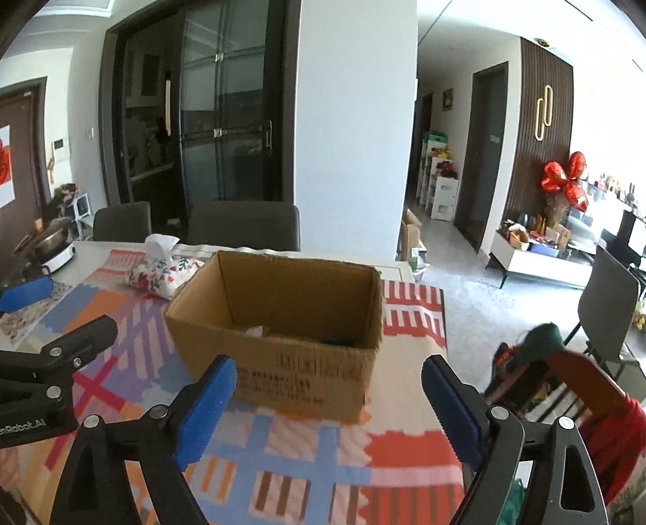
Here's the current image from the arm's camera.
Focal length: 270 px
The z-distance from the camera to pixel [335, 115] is 1.2 m.
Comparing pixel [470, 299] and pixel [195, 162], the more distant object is pixel [470, 299].
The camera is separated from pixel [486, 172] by 2.5 m.
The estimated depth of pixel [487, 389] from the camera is 0.4 m.
